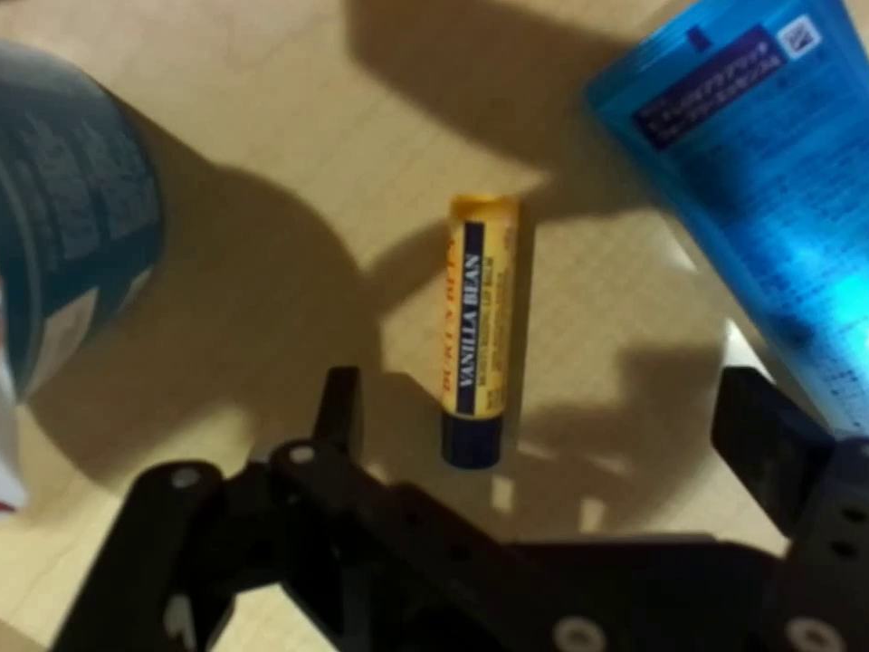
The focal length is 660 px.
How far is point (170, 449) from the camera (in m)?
0.18
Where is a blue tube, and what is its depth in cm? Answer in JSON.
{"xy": [813, 221], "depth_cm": 14.1}
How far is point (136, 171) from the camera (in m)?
0.15
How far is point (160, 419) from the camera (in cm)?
18.2
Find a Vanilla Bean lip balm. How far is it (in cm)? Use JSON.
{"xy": [474, 326], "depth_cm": 15.3}
